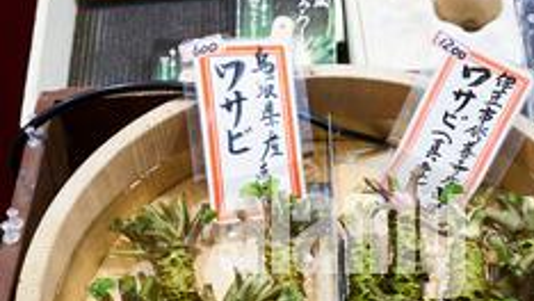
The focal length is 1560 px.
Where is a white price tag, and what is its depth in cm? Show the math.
Location: (249, 119)
Opposite edges: (243, 204), (247, 42)
Size in the image = √((247 − 243)² + (204 − 42)²) = 162 px
Actual size ≈ 10.6 cm
Depth = focal length × actual size / size in the image = 1560 × 10.6 / 162 = 102.1 cm
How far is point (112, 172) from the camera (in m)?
1.008
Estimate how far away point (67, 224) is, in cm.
97.5
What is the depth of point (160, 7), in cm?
135.3
